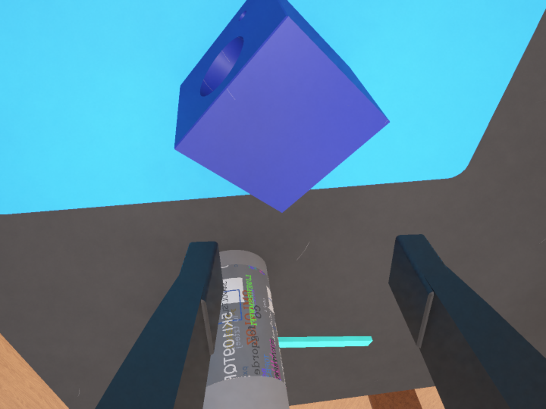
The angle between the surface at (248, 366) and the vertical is 0°.
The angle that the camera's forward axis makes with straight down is 44°.
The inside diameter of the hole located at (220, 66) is 3.0 cm.
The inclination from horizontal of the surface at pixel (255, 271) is 90°.
